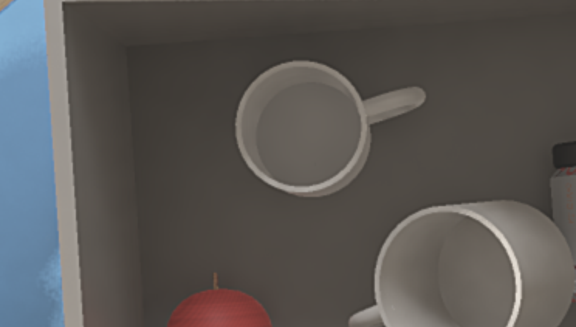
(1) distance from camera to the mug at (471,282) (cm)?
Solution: 113.4 centimeters
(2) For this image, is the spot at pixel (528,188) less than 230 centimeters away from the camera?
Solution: yes
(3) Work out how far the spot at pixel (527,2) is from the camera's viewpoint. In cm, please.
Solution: 109.4 centimeters
